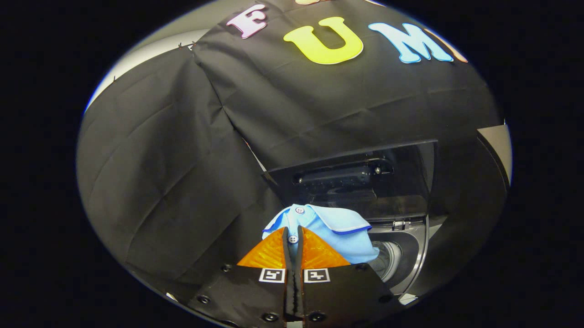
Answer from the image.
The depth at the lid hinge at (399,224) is 9.9 inches.
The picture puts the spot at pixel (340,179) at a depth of 10.6 inches.
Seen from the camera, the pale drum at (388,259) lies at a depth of 10.0 inches.
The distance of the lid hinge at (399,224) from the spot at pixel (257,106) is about 28.4 inches.
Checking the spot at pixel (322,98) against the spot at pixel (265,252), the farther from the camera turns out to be the spot at pixel (322,98).
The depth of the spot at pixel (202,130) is 22.7 inches.
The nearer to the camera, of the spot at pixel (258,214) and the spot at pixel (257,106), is the spot at pixel (257,106).
